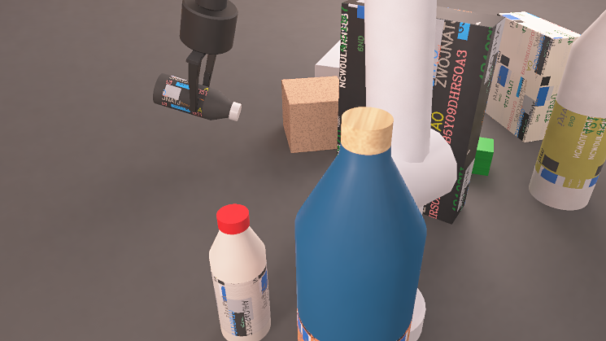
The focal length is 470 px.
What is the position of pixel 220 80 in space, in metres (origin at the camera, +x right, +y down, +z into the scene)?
(-0.196, -0.214, 1.131)

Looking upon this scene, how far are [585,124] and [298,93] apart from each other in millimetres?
447

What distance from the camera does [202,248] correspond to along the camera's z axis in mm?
638

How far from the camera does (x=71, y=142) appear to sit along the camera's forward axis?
0.89m

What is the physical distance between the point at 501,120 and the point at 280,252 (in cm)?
55.8

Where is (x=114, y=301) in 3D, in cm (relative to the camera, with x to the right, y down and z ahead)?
(-22.2, 15.5, 56.4)

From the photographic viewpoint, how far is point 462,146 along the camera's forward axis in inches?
23.76

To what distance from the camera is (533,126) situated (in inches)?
33.45

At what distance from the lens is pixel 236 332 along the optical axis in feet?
1.63

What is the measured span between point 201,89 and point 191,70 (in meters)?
0.08

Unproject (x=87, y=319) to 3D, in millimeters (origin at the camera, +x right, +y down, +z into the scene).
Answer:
(-244, 169, 543)

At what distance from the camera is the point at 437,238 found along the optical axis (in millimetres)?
646

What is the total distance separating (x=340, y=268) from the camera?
0.920 feet

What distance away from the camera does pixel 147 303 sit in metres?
0.56

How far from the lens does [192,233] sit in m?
0.67

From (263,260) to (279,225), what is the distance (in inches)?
8.16

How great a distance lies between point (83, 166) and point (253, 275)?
493 mm

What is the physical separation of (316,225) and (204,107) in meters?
0.53
